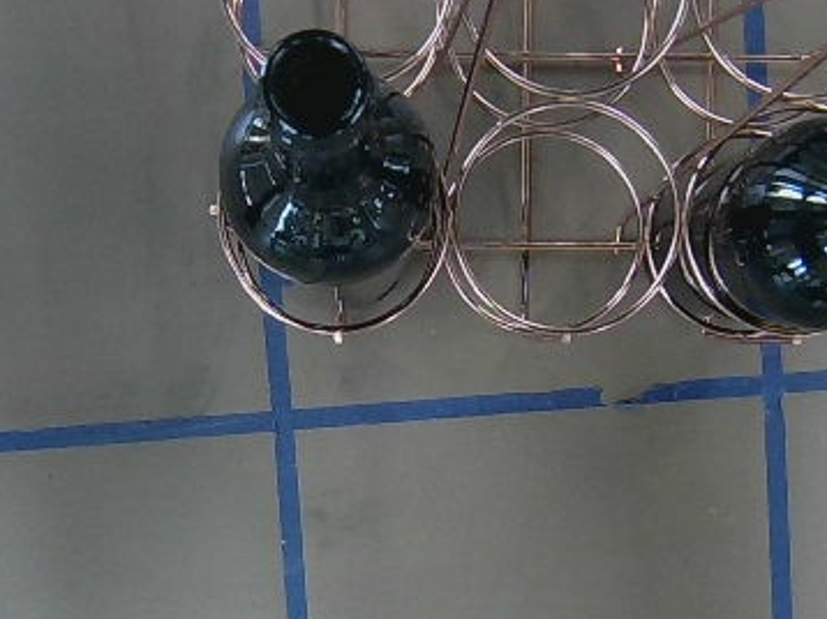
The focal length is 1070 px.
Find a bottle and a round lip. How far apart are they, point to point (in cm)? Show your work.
Bottle: at (331, 174), depth ≈ 30.0 cm
Round lip: at (310, 38), depth ≈ 25.2 cm
Gap across the image ≈ 2.1 cm
Depth gap = 30.0 - 25.2 = 4.8 cm
Straight-line distance = √(gap across the image² + depth gap²) = √(2.1² + 4.8²) = 5.2 cm
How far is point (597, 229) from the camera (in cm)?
51.3
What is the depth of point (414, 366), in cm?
51.5
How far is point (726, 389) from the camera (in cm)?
52.0
